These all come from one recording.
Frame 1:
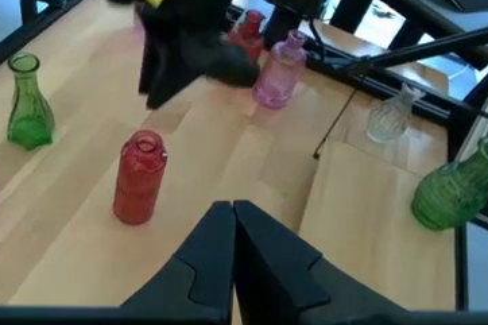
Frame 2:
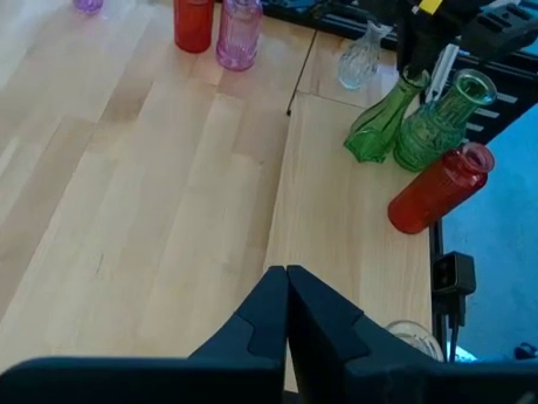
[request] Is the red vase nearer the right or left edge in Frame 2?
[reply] right
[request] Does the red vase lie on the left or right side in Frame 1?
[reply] left
